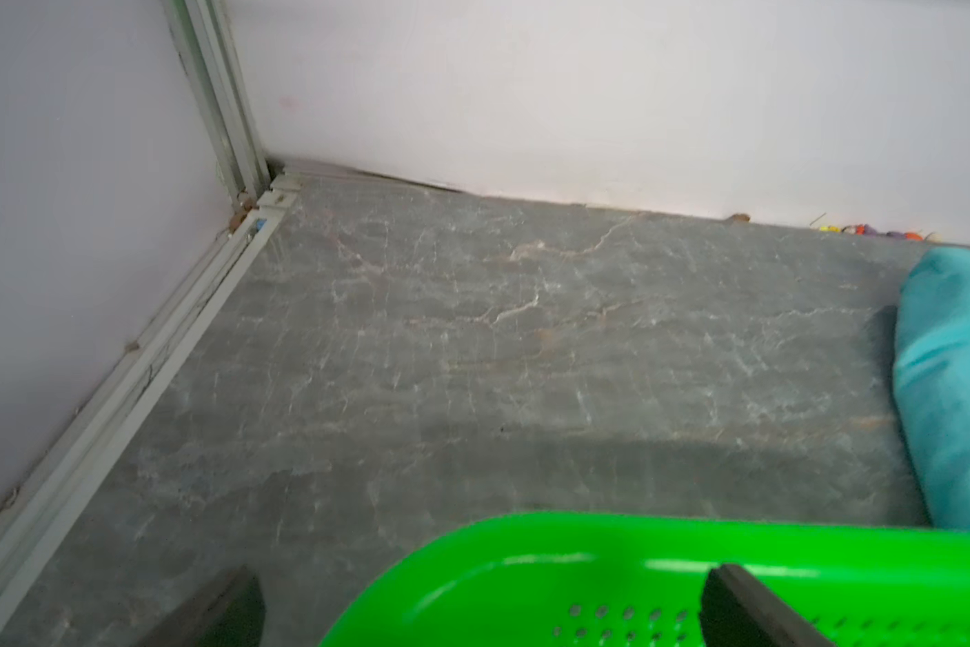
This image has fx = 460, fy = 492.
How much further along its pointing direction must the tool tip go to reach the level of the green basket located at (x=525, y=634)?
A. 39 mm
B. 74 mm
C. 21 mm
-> C.
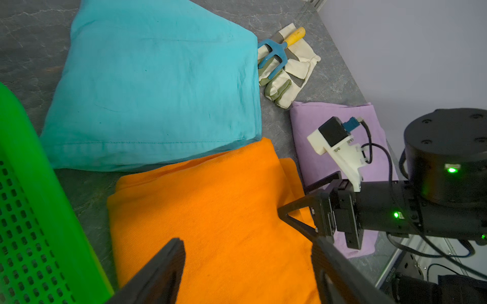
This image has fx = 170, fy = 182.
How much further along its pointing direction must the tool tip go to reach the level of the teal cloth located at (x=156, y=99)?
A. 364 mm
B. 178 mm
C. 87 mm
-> B.
